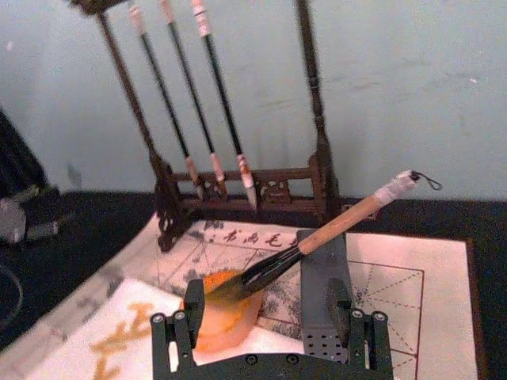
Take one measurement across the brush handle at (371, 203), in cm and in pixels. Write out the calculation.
Physical span: about 11.3 cm
Edge pixels: (301, 252), (413, 176)
Apparent span = sqrt((413 - 301)^2 + (252 - 176)^2) = 135 px
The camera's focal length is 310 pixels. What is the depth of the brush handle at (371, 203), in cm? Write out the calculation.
Distance = focal length * physical span / apparent span = 310 * 11.3 / 135 = 25.9 cm
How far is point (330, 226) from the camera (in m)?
0.27
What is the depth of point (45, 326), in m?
0.40
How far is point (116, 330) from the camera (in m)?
0.36
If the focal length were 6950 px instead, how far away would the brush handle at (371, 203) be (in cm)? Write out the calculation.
Distance = focal length * physical span / apparent span = 6950 * 11.3 / 135 = 581.7 cm
